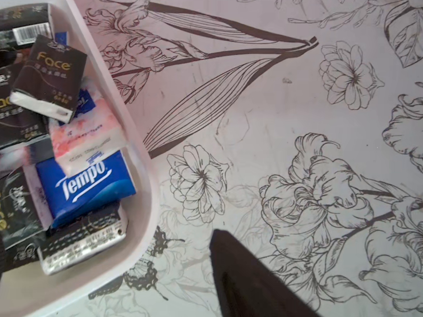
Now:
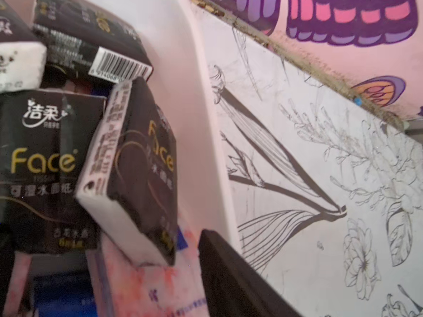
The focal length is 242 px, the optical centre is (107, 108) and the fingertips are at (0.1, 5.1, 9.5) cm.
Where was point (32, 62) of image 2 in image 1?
out of view
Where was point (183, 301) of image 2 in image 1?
[87, 130]
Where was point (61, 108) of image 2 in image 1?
[6, 74]
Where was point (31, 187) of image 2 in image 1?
[1, 114]
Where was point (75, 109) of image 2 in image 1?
[11, 71]
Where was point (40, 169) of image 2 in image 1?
[3, 105]
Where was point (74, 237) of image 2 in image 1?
[31, 131]
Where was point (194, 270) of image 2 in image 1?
[98, 115]
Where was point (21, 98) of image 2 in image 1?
out of view
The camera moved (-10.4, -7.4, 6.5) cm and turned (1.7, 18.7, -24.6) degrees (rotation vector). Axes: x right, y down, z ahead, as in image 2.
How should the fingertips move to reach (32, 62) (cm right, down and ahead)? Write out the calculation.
Match in image 1: out of view, so can't triangulate
Depth ~ 9.3 cm
Right of the camera ~ -2.9 cm
Down from the camera ~ -1.6 cm
From the fingertips = (right, down, depth) - fingertips = (-2.9, -1.6, 9.3) - (0.1, 5.1, 9.5) = (-3.0, -6.7, -0.2) cm
Between the fingers? no
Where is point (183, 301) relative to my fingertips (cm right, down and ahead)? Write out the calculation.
Match in image 1: (87, 130)
Lens distortion: small
Without the rotation = (87, 130) rotated by (-1.7, -18.7, 24.6) degrees = (-5, 110)
Shift in y = 110 - 301 = -191 px
Pixels from centre = 110 - 108 = 2 px
Depth = (focal length * move down - pixels from centre * move ahead) / shift = (242 * (-7.4) - 2 * 6.5) / (-191) = (-1790.8 - 13) / (-191) = -1803.8 / (-191) = 9.4 cm
Right of the camera ~ 3.0 cm
Down from the camera ~ 7.0 cm
From the fingertips = (right, down, depth) - fingertips = (3.0, 7.0, 9.4) - (0.1, 5.1, 9.5) = (2.9, 1.9, -0.1) cm
Between the fingers? maybe
